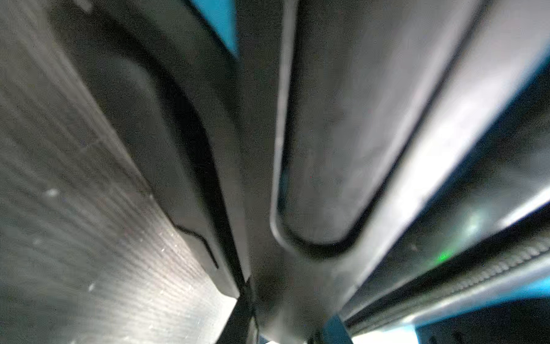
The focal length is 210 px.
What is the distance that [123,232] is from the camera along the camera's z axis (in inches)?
3.14

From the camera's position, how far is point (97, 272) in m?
0.073

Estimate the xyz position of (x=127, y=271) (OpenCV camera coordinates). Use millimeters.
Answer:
(-60, 37, 86)

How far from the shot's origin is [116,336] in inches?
3.48

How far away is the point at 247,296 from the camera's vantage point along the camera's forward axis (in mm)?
77

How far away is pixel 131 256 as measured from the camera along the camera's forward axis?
0.087 meters

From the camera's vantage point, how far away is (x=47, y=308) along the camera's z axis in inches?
2.35

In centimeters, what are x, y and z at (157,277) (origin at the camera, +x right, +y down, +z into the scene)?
(-5.9, 5.0, 10.7)

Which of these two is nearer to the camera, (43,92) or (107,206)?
(43,92)

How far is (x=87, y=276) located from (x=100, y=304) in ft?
0.049

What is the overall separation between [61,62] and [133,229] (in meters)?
0.057

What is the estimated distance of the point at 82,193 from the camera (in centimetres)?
6.2

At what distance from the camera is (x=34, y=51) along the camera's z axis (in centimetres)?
4.7

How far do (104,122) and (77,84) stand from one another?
11 millimetres

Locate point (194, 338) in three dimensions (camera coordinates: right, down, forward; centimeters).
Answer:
(-6.7, 13.0, 17.8)

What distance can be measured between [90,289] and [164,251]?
0.037 m

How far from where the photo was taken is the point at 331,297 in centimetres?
5.5

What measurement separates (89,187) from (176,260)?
0.074 meters
